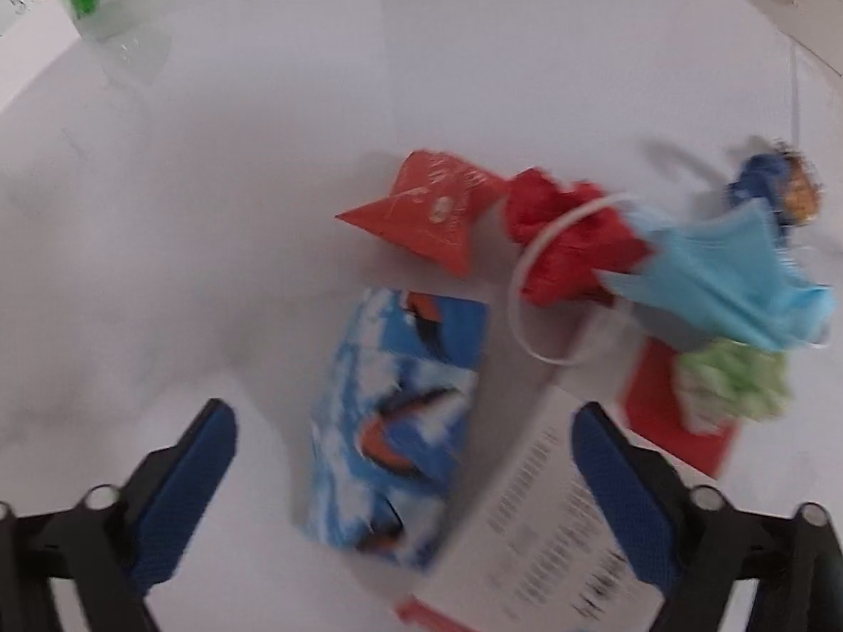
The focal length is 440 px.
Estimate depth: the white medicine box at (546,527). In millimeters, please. That's 123 mm.
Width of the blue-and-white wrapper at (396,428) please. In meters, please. Roughly 0.052 m.
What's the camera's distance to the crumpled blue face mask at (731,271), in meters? Close to 0.130 m.
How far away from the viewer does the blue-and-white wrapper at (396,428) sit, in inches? Maybe 5.2 in.
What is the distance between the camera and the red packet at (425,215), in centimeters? The depth is 17.1 cm.
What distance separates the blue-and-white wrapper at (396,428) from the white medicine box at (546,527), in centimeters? About 6.1 cm, straight-line.
